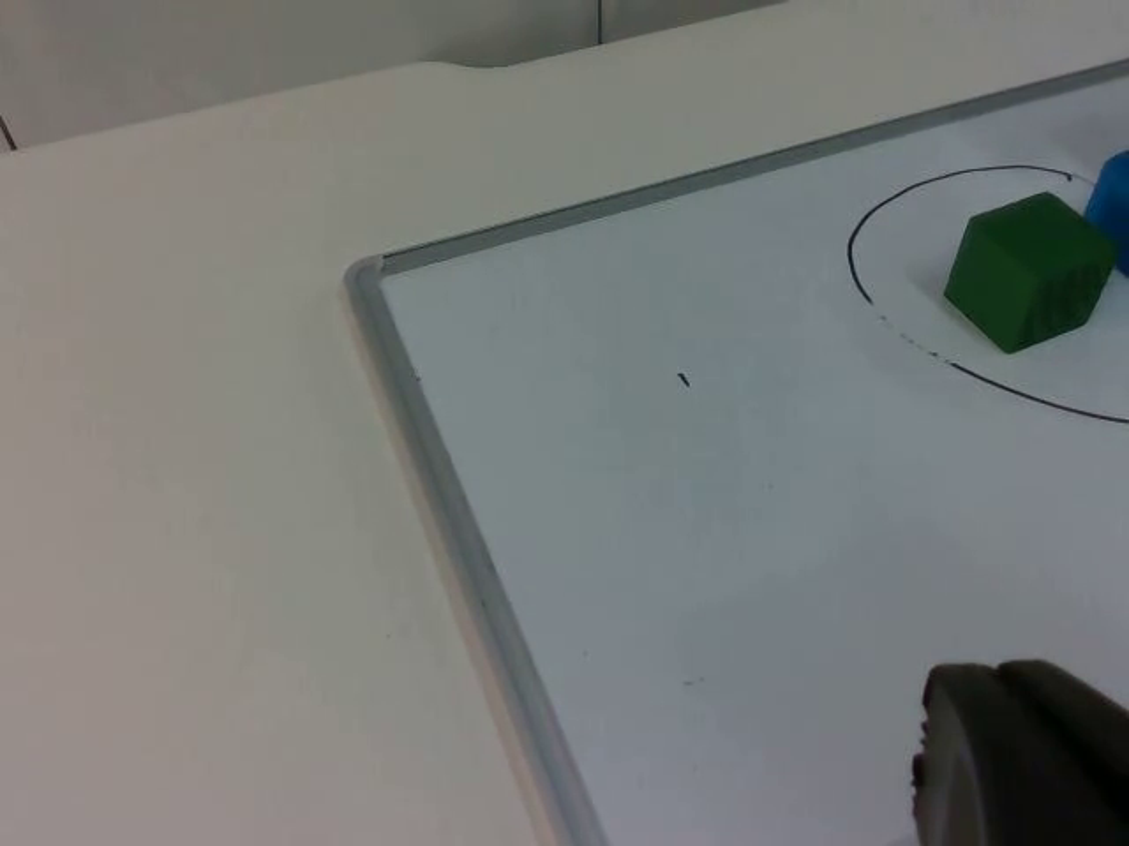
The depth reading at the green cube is 50 cm.
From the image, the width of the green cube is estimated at 8 cm.
